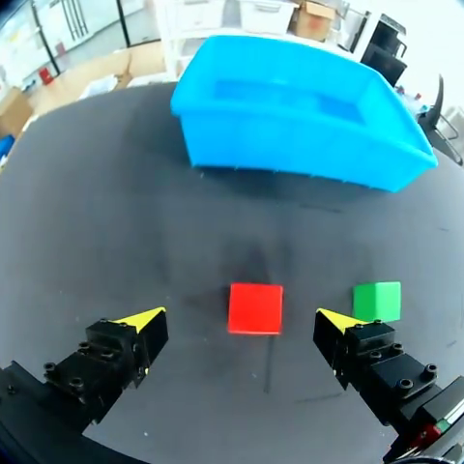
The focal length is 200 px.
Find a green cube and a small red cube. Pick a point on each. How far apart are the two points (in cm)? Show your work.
Green cube: at (377, 300), depth ≈ 11.6 cm
Small red cube: at (254, 313), depth ≈ 10.9 cm
Difference in the image plane ≈ 8.9 cm
Depth difference = 11.6 - 10.9 = 0.7 cm
Distance = √(difference in the image plane² + depth difference²) = √(8.9² + 0.7²) = 8.9 cm
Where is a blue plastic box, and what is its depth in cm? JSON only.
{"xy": [239, 123], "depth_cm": 11.8}
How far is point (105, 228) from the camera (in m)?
0.15
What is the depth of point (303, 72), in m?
0.19
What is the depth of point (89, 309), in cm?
12.4
